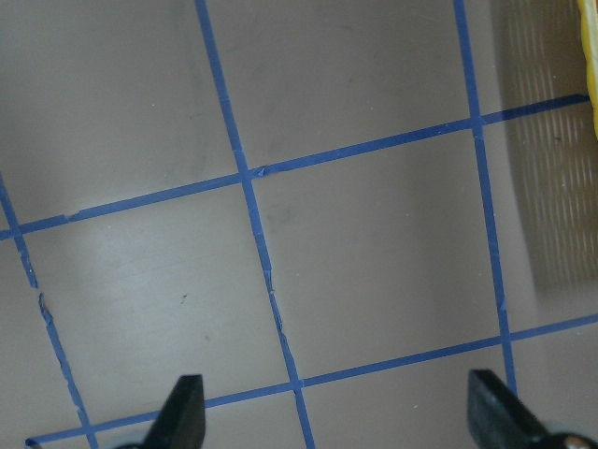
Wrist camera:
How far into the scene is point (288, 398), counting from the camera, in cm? 49.3cm
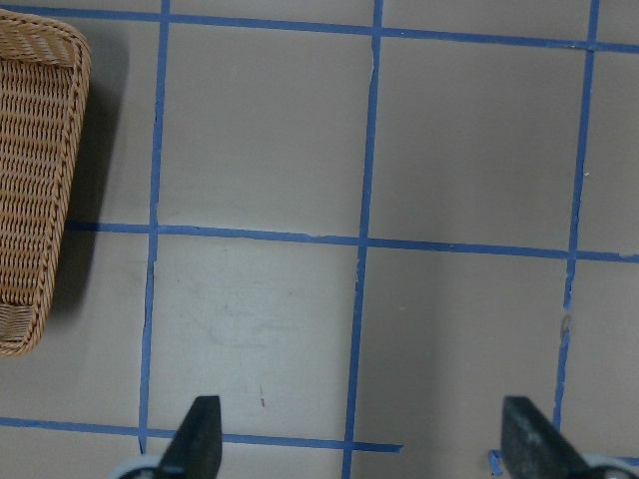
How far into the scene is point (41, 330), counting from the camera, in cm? 49.0cm
